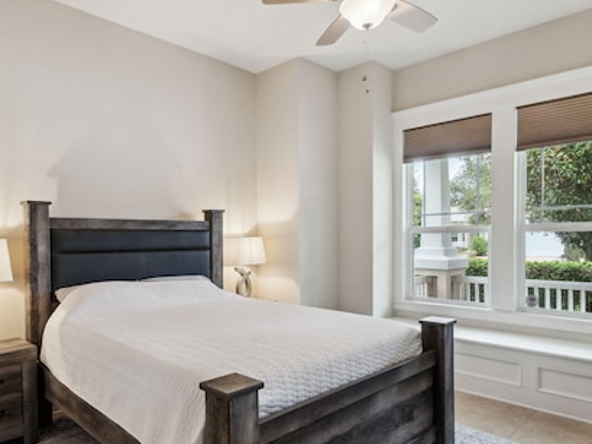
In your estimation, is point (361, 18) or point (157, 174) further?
point (157, 174)

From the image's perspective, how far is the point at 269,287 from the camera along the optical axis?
170 inches

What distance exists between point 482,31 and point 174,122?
2.67 m

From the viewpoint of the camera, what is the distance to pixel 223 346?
6.29 ft

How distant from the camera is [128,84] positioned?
352cm

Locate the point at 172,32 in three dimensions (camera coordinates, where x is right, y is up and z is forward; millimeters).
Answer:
(-1018, 1553, 3613)

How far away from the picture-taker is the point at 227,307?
293 cm

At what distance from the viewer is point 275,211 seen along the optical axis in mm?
4304

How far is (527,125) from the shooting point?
371 cm

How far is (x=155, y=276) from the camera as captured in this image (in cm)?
340

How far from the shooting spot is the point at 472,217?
4.07 meters

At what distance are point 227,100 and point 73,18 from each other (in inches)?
57.8

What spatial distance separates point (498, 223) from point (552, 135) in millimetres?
796

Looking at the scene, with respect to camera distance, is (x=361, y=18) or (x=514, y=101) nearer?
(x=361, y=18)

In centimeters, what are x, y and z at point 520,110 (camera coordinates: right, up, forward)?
(186, 92, 375)

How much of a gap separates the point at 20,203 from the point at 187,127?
155 centimetres

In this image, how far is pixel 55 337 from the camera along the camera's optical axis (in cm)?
250

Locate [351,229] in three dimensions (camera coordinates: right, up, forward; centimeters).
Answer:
(54, -8, 440)

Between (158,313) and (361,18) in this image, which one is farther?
(158,313)

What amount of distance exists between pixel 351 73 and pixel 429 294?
2333 mm

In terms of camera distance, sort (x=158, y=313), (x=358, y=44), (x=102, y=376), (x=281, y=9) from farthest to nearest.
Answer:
1. (x=358, y=44)
2. (x=281, y=9)
3. (x=158, y=313)
4. (x=102, y=376)

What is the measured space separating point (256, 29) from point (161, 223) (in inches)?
68.7

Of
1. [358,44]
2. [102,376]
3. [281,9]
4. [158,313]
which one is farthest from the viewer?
[358,44]
